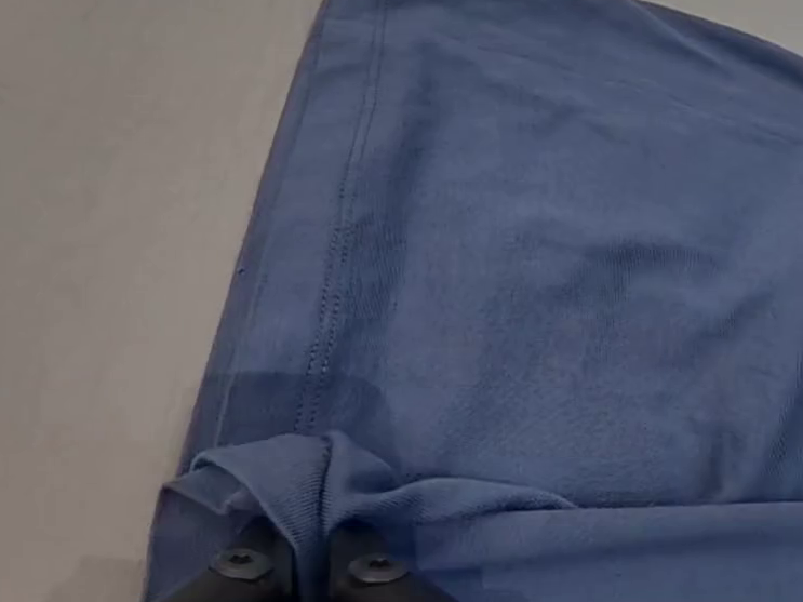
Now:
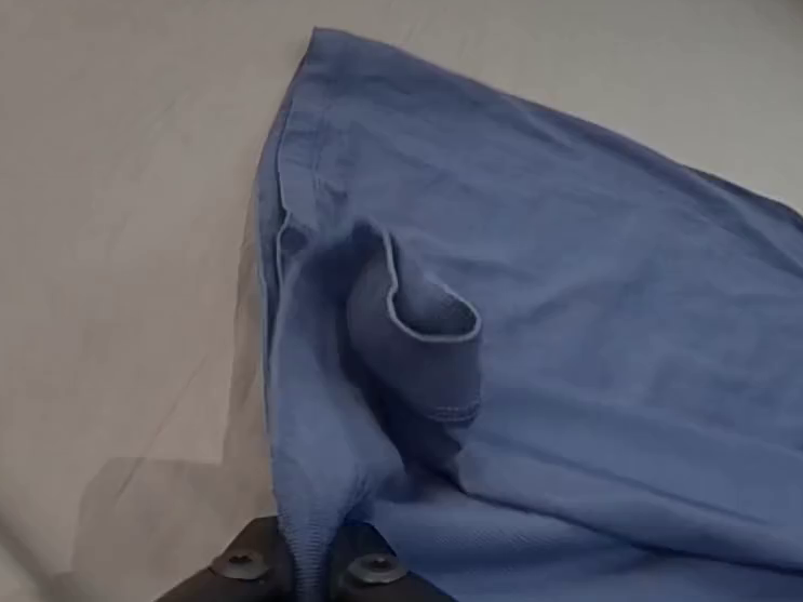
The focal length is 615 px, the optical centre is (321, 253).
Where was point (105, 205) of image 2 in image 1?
out of view
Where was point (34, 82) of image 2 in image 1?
out of view
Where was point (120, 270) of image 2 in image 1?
out of view
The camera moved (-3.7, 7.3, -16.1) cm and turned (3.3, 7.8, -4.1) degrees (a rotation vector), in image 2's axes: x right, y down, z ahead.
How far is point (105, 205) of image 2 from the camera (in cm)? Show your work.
Same point in image 1: out of view, so can't triangulate
Estimated depth ≈ 24.6 cm
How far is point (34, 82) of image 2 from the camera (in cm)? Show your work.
Same point in image 1: out of view, so can't triangulate
Estimated depth ≈ 28.1 cm
